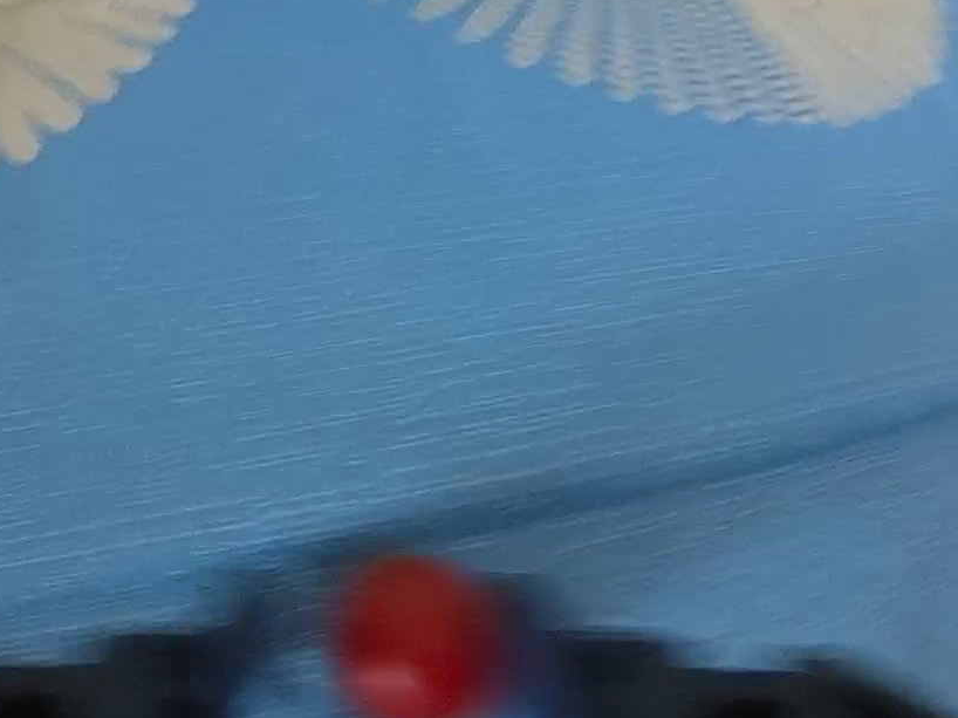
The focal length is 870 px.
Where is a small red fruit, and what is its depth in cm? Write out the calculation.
Position in the image: (416, 641)
Endpoints: (329, 645), (513, 645)
Apparent size = 513 - 329 = 184 px
True size ≈ 3.0 cm
Distance = focal length × true size / apparent size = 870 × 3.0 / 184 = 14.2 cm
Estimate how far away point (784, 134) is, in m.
0.232
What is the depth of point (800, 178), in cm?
22.3
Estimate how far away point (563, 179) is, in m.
0.218
